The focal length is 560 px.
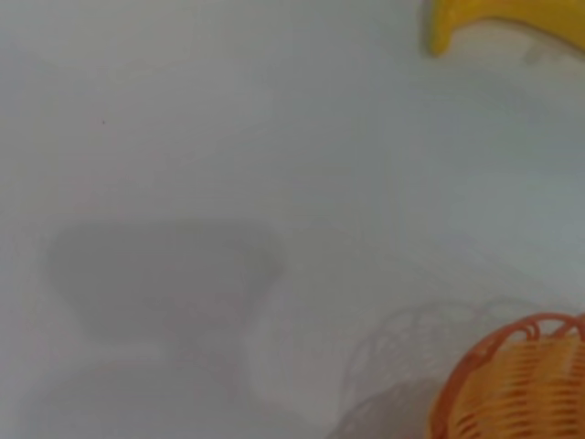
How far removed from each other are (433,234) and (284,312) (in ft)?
0.312

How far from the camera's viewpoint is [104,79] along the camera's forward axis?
31.2 cm

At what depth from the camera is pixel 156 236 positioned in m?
0.268

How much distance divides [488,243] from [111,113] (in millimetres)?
214

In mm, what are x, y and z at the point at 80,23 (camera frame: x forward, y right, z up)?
(329, -120, 116)

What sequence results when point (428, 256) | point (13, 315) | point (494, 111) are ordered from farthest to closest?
point (494, 111)
point (428, 256)
point (13, 315)

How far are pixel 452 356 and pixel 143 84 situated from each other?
218mm

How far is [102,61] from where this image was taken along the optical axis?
318 millimetres

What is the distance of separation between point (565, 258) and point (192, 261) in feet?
0.653

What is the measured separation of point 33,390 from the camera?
22.4cm

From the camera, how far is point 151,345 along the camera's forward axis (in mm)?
241

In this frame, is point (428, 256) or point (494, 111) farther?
point (494, 111)

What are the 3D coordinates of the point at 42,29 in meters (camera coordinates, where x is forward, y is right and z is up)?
(0.321, -0.139, 0.110)

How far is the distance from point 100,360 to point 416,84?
0.815 ft

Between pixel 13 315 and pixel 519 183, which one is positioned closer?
pixel 13 315

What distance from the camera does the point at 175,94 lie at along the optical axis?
316 millimetres

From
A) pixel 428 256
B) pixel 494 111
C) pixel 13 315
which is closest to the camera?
pixel 13 315

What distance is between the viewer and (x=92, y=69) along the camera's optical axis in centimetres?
31.3

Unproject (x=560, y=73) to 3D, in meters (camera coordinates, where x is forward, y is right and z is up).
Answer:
(0.387, 0.189, 0.102)

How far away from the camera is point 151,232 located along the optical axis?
0.268 meters

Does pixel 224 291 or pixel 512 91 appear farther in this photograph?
pixel 512 91

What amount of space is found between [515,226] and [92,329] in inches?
8.86

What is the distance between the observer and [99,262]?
256mm
